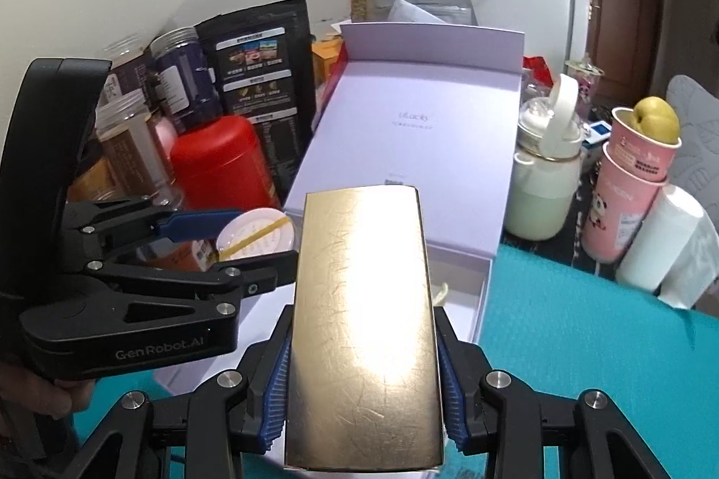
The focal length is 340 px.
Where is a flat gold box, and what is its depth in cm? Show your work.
Position in the image: (366, 322)
Edges: (292, 331), (434, 327)
Size in the image = sqrt((434 - 292)^2 + (331 - 327)^2) = 142 px
Actual size ≈ 4.3 cm
Depth = focal length * actual size / size in the image = 340 * 4.3 / 142 = 10.3 cm
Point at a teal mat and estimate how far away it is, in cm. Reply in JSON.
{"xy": [591, 371], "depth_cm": 23.7}
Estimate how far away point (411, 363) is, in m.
0.090
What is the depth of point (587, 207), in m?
0.423
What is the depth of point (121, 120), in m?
0.237
